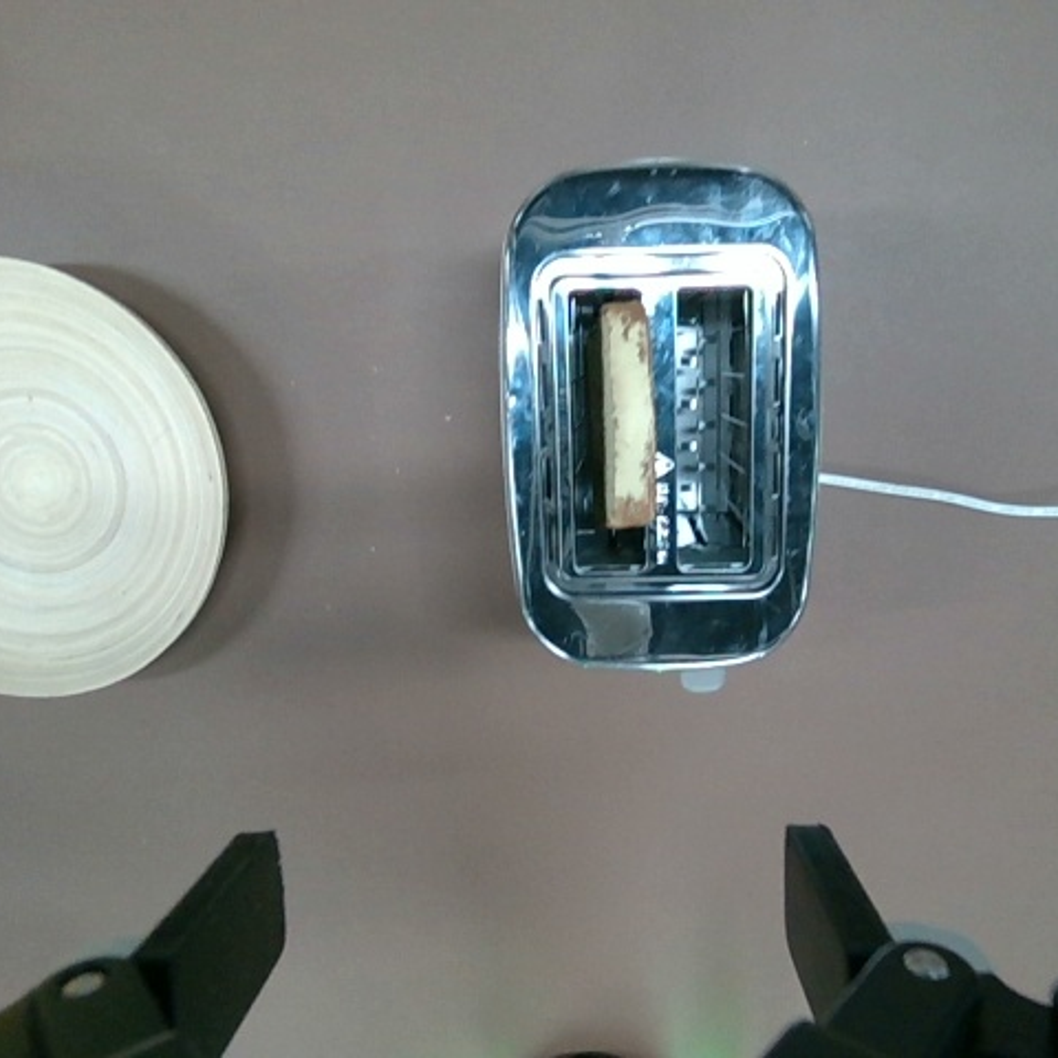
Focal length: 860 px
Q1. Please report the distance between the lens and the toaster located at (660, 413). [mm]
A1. 415 mm

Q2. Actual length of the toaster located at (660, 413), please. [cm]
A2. 24.5 cm

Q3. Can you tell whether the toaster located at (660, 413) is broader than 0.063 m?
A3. yes

